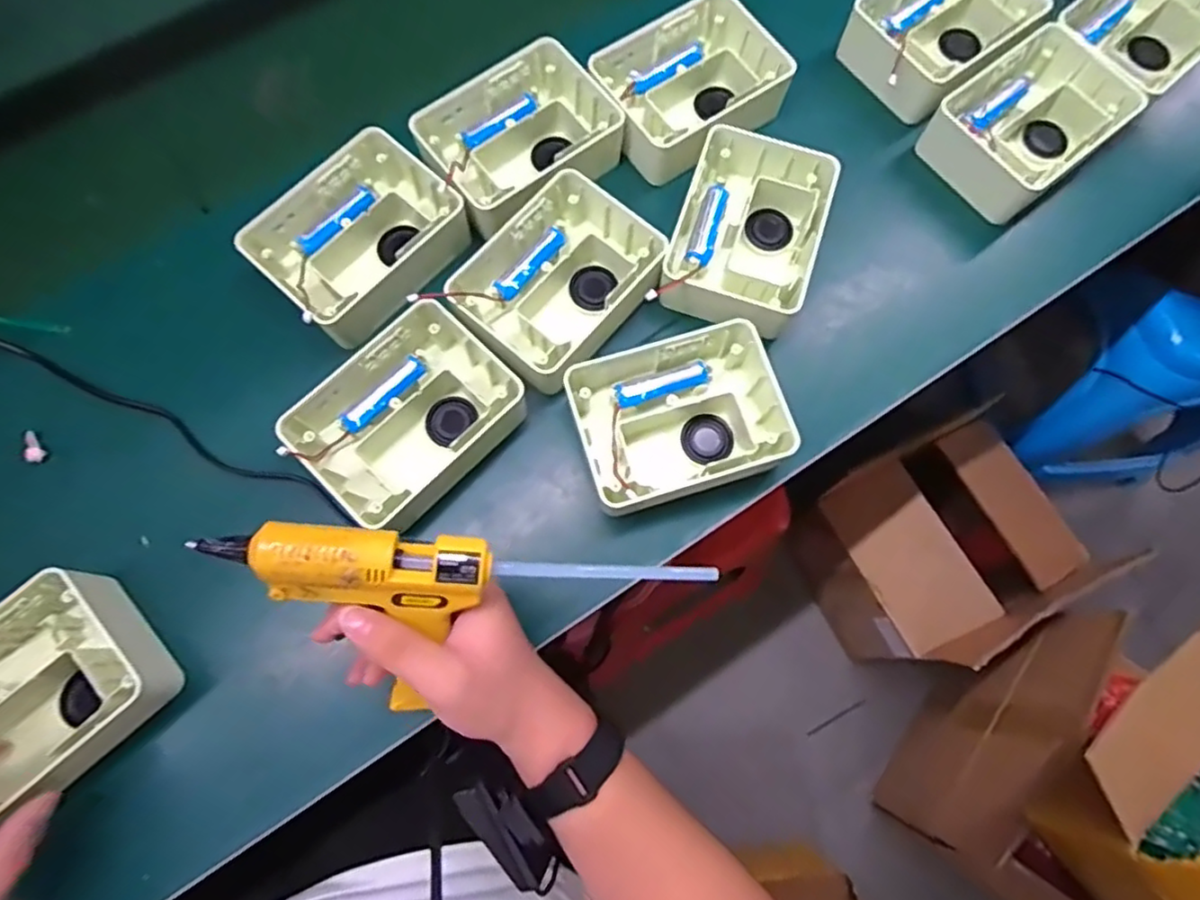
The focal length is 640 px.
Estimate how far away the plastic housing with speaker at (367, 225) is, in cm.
50.1
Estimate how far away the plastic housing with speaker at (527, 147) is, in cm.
52.1
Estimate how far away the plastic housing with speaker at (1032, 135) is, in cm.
53.8
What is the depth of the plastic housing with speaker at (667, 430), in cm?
46.6
